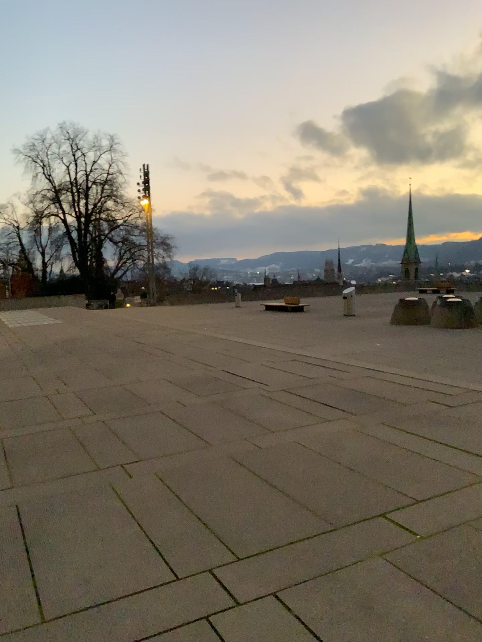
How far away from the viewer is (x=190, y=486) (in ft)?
14.5

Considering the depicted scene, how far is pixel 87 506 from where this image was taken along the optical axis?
13.5ft

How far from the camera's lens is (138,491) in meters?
4.36

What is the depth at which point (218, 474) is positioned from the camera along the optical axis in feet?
15.2

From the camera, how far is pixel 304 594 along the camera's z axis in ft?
9.43

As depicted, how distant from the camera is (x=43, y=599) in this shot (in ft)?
9.59

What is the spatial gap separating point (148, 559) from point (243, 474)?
143 cm

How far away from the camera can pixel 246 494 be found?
4.20 m

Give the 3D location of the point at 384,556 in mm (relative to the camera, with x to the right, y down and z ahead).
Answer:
(865, 1458, 3205)

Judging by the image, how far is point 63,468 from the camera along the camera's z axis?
4891mm

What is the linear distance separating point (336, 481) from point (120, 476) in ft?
6.13

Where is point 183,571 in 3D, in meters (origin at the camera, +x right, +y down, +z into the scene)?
(-0.33, 1.52, 3.15)

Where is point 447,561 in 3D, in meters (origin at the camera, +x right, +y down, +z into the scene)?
(1.21, 1.45, 3.12)

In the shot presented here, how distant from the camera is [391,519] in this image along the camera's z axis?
3.67 m
